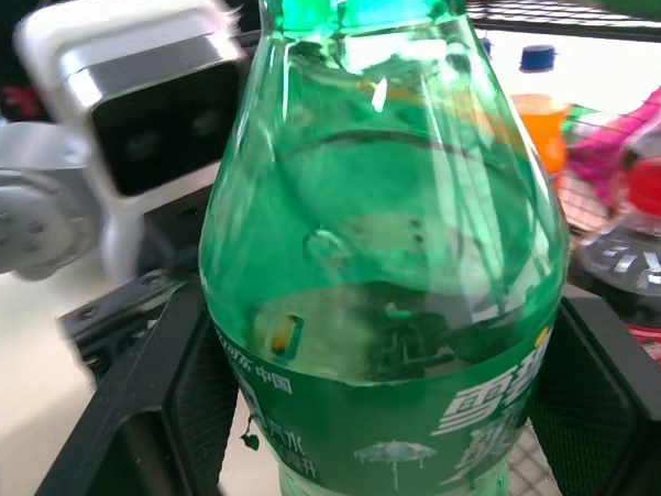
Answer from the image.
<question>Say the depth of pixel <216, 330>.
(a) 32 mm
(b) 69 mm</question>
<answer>b</answer>
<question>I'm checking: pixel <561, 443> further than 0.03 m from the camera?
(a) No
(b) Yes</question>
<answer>b</answer>
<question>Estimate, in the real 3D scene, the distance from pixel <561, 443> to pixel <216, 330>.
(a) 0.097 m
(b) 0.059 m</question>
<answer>b</answer>
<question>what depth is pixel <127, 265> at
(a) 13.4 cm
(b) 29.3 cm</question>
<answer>a</answer>
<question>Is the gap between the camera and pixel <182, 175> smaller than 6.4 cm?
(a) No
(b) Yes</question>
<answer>a</answer>
